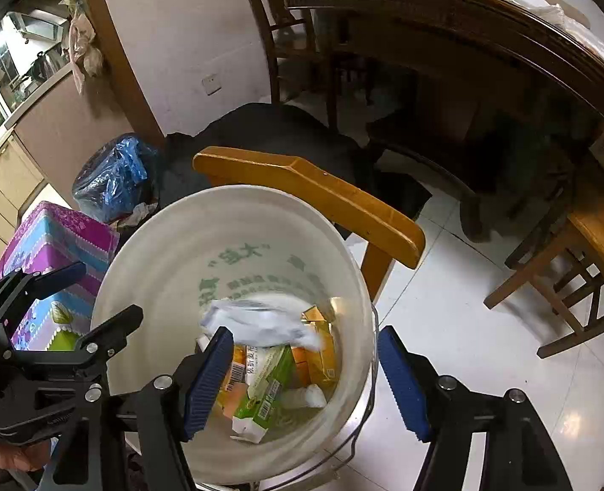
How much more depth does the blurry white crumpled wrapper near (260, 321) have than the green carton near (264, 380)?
~2.6 inches
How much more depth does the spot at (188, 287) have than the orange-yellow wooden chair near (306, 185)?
~3.1 inches
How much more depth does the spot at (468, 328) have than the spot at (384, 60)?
~7.5 inches
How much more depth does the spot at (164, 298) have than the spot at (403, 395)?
~8.0 inches
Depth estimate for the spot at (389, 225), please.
~8.1 inches
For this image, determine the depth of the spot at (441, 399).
~2.5 inches
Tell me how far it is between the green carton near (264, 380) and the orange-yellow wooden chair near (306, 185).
~8.9 inches
